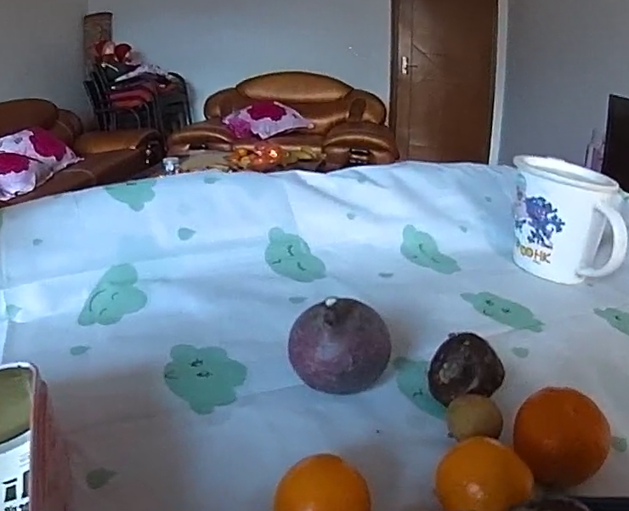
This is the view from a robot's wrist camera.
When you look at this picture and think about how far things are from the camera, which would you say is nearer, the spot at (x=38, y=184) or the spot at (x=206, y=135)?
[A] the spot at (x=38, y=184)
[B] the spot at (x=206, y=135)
[A]
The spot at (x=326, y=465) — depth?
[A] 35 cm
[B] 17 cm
[B]
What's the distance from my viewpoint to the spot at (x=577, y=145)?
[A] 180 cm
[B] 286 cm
[B]
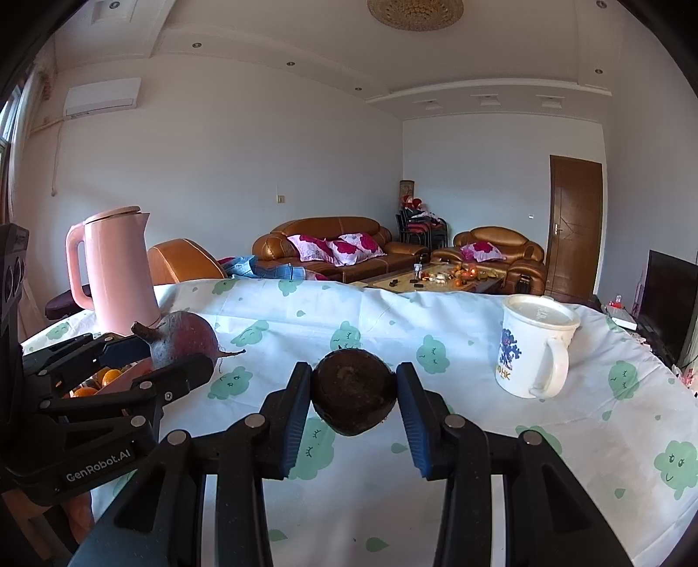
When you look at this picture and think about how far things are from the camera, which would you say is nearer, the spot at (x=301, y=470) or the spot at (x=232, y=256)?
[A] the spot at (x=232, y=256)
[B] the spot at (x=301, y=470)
[B]
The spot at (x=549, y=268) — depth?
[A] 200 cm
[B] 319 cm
[B]
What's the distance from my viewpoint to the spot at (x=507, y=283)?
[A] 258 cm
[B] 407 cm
[A]
